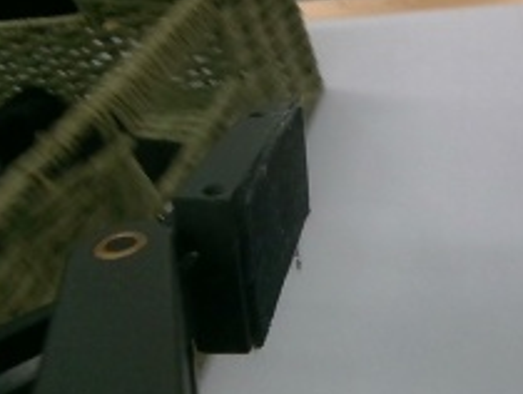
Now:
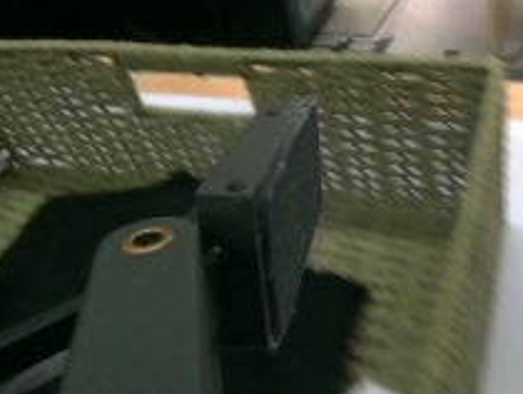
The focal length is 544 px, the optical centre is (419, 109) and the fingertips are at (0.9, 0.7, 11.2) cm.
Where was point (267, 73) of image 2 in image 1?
out of view
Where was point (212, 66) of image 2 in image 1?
out of view
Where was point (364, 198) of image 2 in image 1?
[203, 86]
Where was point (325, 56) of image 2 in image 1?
out of view
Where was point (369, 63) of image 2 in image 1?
out of view
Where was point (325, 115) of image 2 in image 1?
[141, 4]
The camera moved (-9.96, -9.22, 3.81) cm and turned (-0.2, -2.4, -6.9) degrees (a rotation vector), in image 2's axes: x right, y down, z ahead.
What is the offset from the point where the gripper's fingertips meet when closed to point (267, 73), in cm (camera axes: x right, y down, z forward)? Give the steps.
Match in image 1: out of view, so can't triangulate
Estimated depth ~ 30.2 cm
Right of the camera = (x - centre x) * depth / focal length = (267 - 419) * 30.2 / 544 = -8.4 cm
Down from the camera = (y - centre y) * depth / focal length = (73 - 109) * 30.2 / 544 = -2.0 cm
Offset = (right, down, depth) - fingertips = (-8.4, -2.0, 30.2) - (0.9, 0.7, 11.2) = (-9.3, -2.7, 19.0) cm
Would closing now pinch that exact spot? no
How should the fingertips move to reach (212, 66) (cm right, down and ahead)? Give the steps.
Match in image 1: out of view, so can't triangulate
Estimated depth ~ 30.5 cm
Right of the camera = (x - centre x) * depth / focal length = (212 - 419) * 30.5 / 544 = -11.6 cm
Down from the camera = (y - centre y) * depth / focal length = (66 - 109) * 30.5 / 544 = -2.4 cm
Offset = (right, down, depth) - fingertips = (-11.6, -2.4, 30.5) - (0.9, 0.7, 11.2) = (-12.5, -3.1, 19.3) cm
Would closing now pinch that exact spot? no
